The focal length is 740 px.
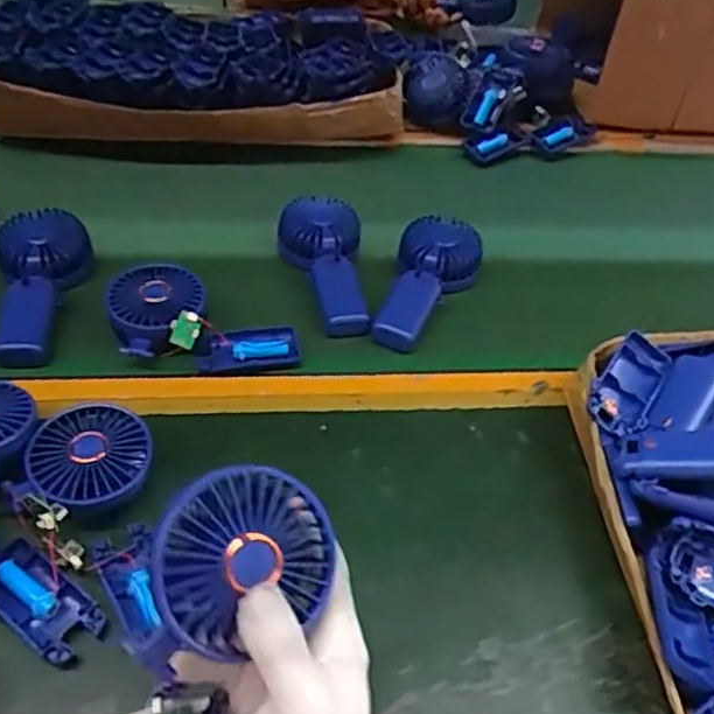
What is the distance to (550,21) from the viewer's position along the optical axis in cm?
120.7

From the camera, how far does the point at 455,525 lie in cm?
57.6

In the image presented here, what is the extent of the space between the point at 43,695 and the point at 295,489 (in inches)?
9.49

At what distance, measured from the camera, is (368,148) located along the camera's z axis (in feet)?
3.033

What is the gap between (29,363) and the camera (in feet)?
2.078

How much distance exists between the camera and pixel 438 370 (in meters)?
0.673

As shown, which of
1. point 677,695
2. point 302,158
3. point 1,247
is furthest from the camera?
point 302,158

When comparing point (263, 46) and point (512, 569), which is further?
point (263, 46)

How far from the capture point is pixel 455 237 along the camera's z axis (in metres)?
0.746

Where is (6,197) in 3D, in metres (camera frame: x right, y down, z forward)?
(-0.417, -0.189, 0.873)

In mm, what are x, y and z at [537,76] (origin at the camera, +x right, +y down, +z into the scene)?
(248, -385, 1016)

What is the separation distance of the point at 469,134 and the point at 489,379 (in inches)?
16.34

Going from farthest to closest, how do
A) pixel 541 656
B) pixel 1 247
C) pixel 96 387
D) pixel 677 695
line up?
pixel 1 247 → pixel 96 387 → pixel 541 656 → pixel 677 695

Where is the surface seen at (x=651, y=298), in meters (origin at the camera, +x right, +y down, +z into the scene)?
(0.309, -0.062, 0.779)

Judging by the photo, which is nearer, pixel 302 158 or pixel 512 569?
pixel 512 569

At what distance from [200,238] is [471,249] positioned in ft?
0.952

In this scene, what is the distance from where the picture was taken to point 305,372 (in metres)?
0.654

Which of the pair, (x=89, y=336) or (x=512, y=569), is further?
(x=89, y=336)

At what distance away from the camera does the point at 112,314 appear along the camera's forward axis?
0.645m

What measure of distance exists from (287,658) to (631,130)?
0.932m

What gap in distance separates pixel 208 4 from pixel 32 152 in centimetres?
51.1

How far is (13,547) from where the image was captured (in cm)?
50.5

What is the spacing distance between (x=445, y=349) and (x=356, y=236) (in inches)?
6.61
